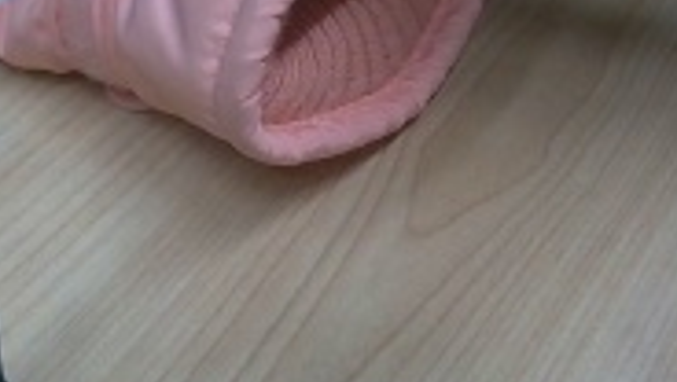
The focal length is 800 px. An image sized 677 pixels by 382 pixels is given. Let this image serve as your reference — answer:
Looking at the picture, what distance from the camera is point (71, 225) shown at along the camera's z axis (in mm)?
155

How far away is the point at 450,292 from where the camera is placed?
144mm

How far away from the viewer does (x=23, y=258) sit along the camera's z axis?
0.490 feet

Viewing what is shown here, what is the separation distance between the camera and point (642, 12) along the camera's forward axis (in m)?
0.199

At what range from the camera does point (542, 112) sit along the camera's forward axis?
0.175m

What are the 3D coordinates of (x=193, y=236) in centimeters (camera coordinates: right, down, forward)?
(-2.8, 0.9, 15.3)

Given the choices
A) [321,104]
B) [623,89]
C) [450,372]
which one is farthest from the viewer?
[623,89]

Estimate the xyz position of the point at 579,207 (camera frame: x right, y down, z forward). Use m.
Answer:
(0.047, 0.003, 0.157)

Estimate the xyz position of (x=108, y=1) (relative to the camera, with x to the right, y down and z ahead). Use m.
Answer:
(-0.045, -0.037, 0.155)

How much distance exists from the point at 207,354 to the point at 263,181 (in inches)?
1.61

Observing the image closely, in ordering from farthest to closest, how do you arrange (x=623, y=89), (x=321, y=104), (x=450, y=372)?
(x=623, y=89) → (x=321, y=104) → (x=450, y=372)

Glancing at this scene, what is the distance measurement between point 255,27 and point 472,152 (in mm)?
55

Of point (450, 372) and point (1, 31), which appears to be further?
point (1, 31)

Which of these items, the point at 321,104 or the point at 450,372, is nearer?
the point at 450,372

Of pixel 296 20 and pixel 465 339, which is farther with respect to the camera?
pixel 296 20

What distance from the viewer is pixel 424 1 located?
0.570ft

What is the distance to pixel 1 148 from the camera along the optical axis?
0.557 ft

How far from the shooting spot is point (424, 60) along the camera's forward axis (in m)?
0.172

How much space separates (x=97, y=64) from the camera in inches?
6.48

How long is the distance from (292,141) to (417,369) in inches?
1.87

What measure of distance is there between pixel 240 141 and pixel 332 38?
0.108ft

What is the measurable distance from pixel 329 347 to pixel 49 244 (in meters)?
0.059

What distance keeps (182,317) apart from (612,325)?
0.247ft
